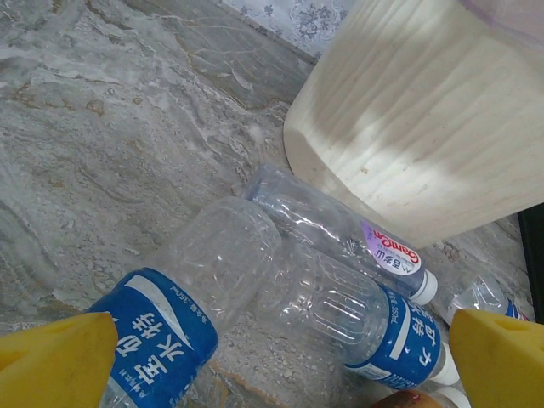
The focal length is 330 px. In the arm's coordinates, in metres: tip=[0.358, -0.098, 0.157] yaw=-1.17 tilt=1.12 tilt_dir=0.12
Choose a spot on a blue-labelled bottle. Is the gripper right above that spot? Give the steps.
Blue-labelled bottle: at (172, 306)
Spot straight below the gripper: (191, 368)
Gap right in the image ≈ -0.015 m
Gap up in the image ≈ 0.025 m
Image right, in the arm's axes = (cos(yaw), sin(yaw)) = (cos(-1.17), sin(-1.17)) = (0.390, -0.921)
Image up, in the arm's axes = (-sin(yaw), cos(yaw)) = (0.921, 0.390)
Move = gap right × image right + gap up × image up = -0.015 × (0.390, -0.921) + 0.025 × (0.921, 0.390) = (0.017, 0.024) m
Goal = tip + move = (0.358, -0.098) + (0.017, 0.024) = (0.375, -0.074) m
Length of the move = √(0.017² + 0.024²) = 0.029 m
Lined up (within 0.02 m)? 0.029 ≥ 0.02, so no
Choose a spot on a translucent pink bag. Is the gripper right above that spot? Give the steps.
Translucent pink bag: at (520, 17)
Spot straight below the gripper: (191, 368)
Gap right in the image ≈ 0.090 m
Gap up in the image ≈ 0.137 m
Image right, in the arm's axes = (cos(yaw), sin(yaw)) = (cos(-1.17), sin(-1.17)) = (0.390, -0.921)
Image up, in the arm's axes = (-sin(yaw), cos(yaw)) = (0.921, 0.390)
Move = gap right × image right + gap up × image up = 0.090 × (0.390, -0.921) + 0.137 × (0.921, 0.390) = (0.161, -0.029) m
Goal = tip + move = (0.358, -0.098) + (0.161, -0.029) = (0.519, -0.127) m
Length of the move = √(0.161² + (-0.029)²) = 0.164 m
Lined up (within 0.02 m)? 0.164 ≥ 0.02, so no
